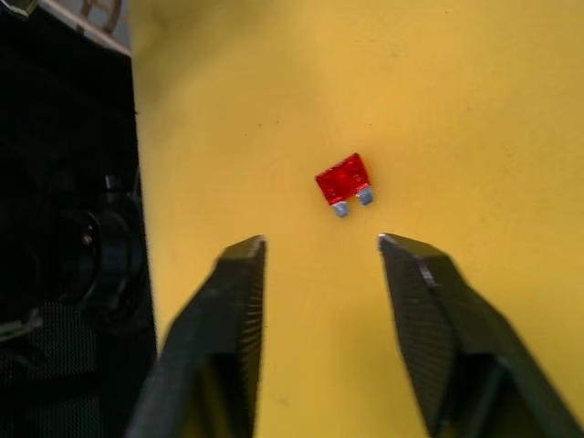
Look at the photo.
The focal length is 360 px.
(1) Compute the depth of the fuse near (343, 179) in camera coordinates.
Solution: 13.5 cm.
(2) Is the surface at (510, 186) more in the foreground than the surface at (245, 37)?
Solution: Yes.
(3) Compute the depth of the surface at (495, 151) in camera coordinates.
Solution: 11.4 cm.
(4) How far does the surface at (108, 268) lie from the point of view of this shot?
Solution: 27.3 cm.
(5) Is the surface at (345, 214) set back farther from the camera than the surface at (261, 297)?
Solution: Yes.
(6) What depth would a depth sensor at the camera report for the surface at (571, 147)?
Solution: 10.3 cm.
(7) Distance, the surface at (245, 37) to the fuse near (343, 179)?
Solution: 10.4 cm.
